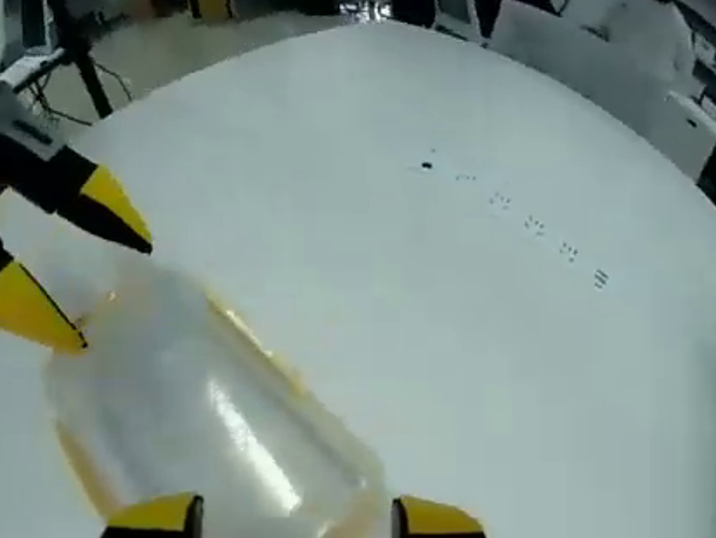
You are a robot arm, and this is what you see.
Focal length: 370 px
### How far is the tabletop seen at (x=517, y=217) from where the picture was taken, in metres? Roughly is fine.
0.34 m

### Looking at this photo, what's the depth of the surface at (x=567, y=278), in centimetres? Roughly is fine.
30 cm

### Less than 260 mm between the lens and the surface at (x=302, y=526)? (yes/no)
yes

